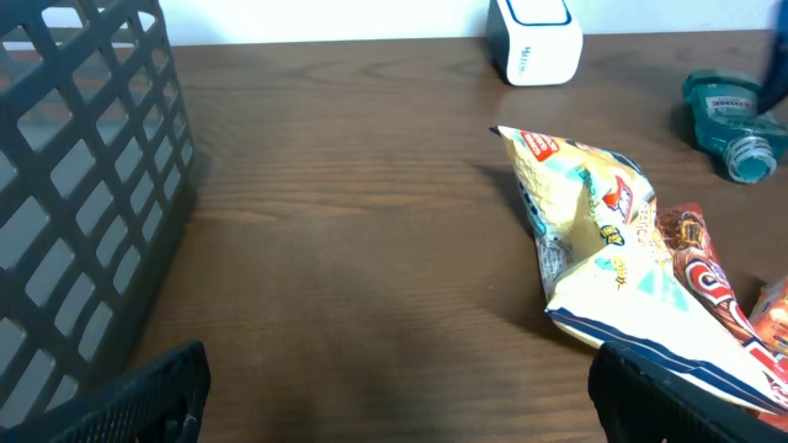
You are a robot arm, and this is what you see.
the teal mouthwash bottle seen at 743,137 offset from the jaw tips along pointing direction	28 centimetres.
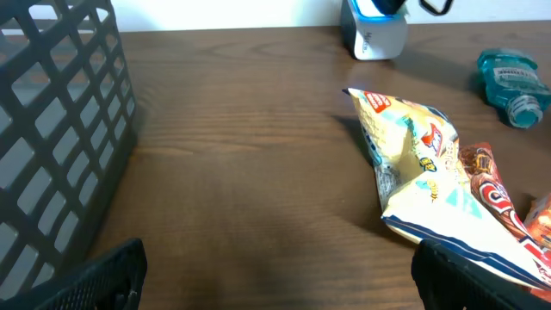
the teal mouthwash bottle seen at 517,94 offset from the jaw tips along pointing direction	28 centimetres.
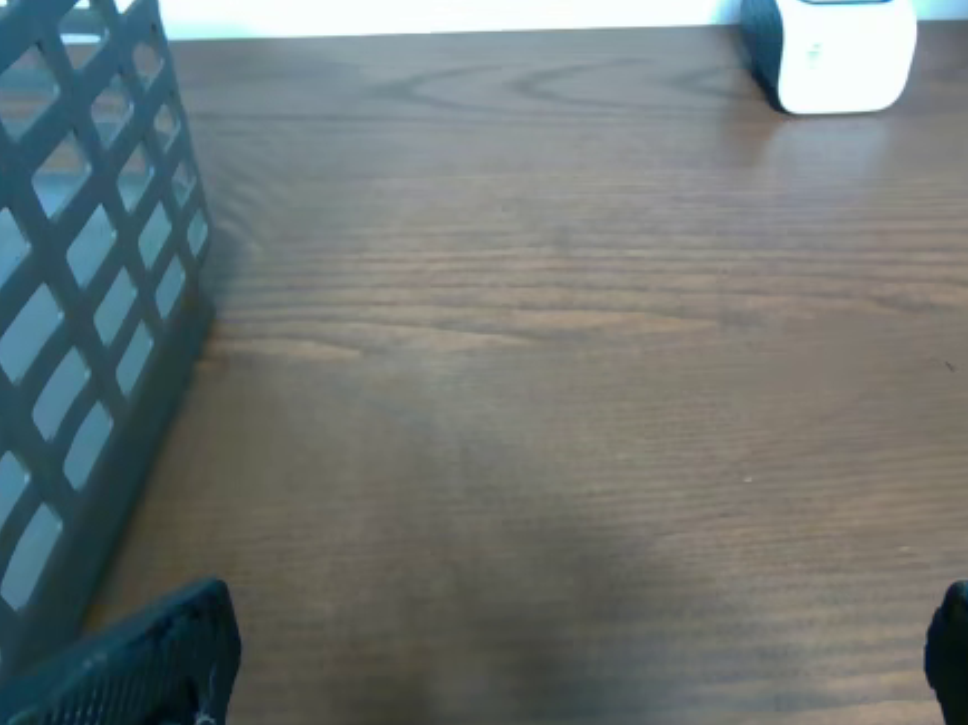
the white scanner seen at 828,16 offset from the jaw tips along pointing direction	41 centimetres.
